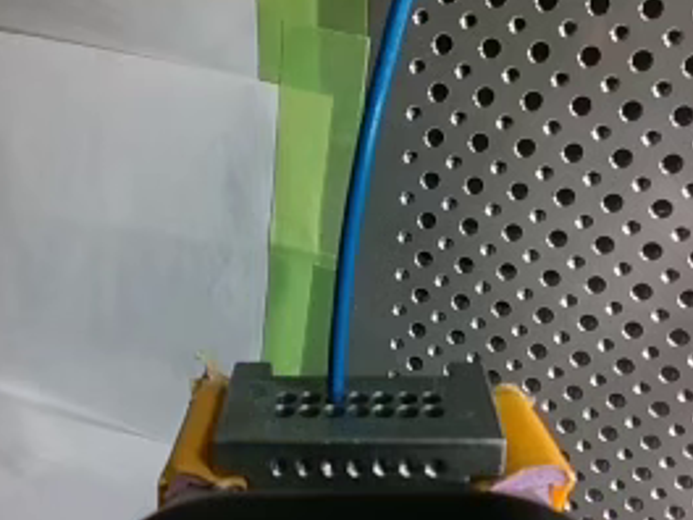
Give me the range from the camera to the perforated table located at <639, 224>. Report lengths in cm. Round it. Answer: 35
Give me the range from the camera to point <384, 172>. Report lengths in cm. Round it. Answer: 37
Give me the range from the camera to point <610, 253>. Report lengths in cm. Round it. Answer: 36
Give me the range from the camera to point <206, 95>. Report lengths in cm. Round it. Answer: 38
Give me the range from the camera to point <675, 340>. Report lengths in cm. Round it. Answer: 37
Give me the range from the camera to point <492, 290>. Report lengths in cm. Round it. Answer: 38
